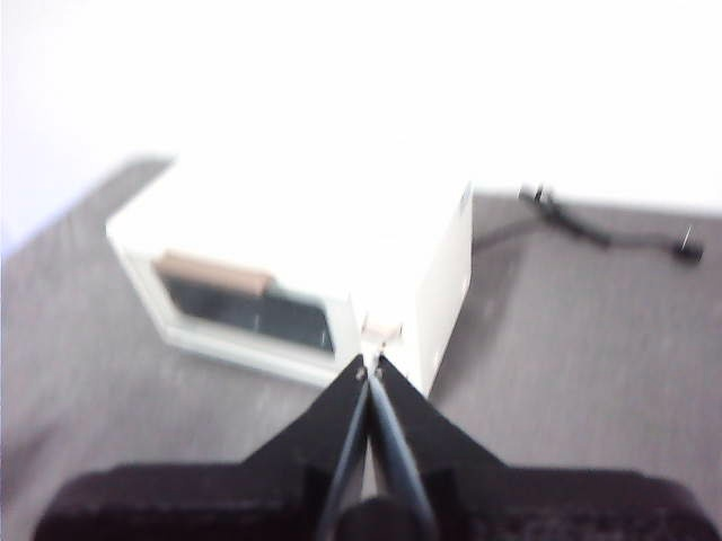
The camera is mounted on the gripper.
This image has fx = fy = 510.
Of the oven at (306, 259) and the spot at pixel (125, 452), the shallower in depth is the oven at (306, 259).
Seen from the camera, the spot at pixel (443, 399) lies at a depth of 58.7cm.
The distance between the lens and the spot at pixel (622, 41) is 65.0cm.
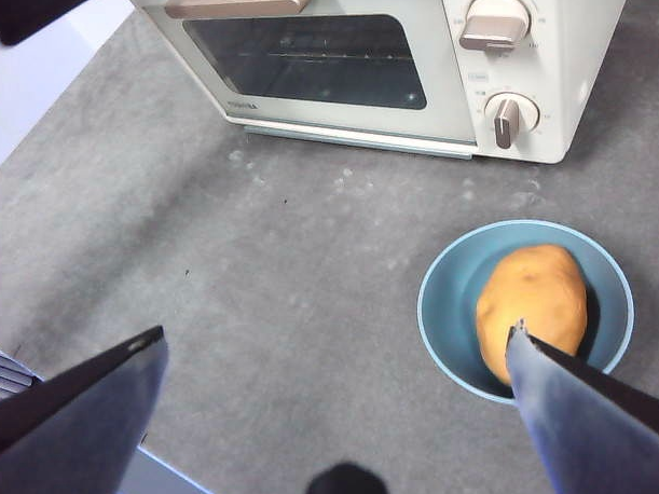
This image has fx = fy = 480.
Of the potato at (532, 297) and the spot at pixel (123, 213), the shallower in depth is the potato at (532, 297).
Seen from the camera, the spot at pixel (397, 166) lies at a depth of 46.0cm.
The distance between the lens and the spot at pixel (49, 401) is 8.8cm.
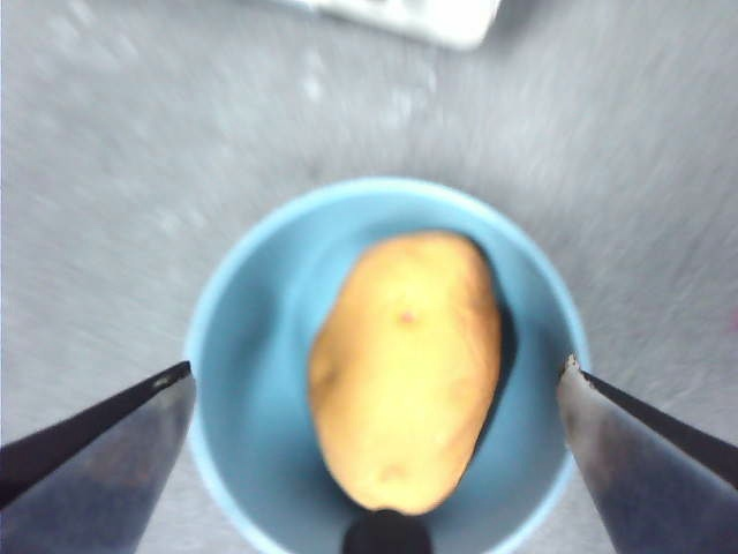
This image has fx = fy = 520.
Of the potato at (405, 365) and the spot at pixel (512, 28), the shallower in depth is the potato at (405, 365).
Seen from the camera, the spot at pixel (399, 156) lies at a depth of 23.1cm.
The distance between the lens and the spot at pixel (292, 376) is 20.7cm.
